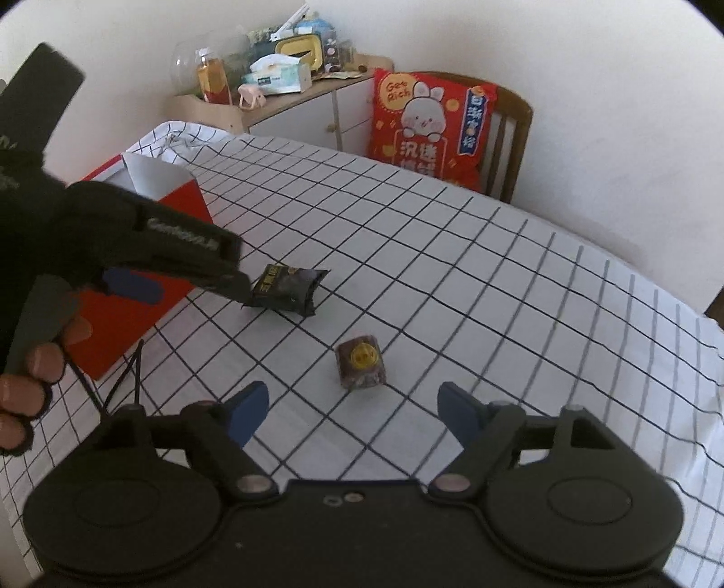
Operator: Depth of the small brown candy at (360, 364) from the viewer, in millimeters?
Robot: Measured from the camera, the small brown candy at (360, 364) is 233 millimeters away.
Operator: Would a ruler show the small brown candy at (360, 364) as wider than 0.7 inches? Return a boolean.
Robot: true
